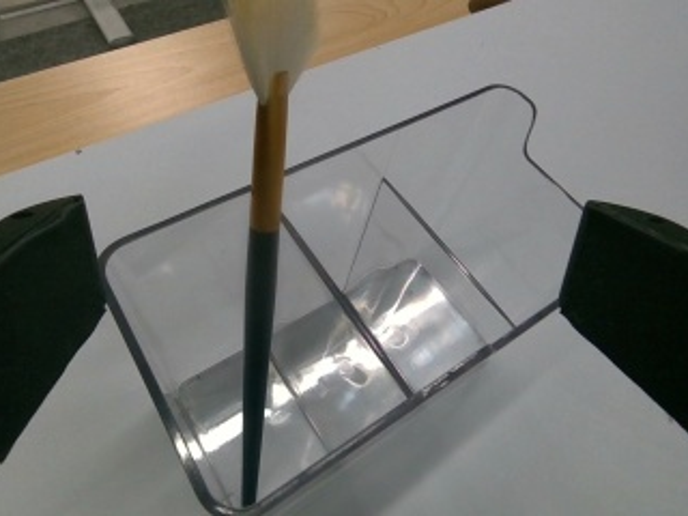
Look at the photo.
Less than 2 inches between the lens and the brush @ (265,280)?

No.

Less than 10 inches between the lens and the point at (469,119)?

Yes.

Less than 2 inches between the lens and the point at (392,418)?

No.

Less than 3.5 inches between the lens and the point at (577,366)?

No.

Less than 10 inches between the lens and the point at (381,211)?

Yes.

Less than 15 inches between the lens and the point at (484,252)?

Yes.

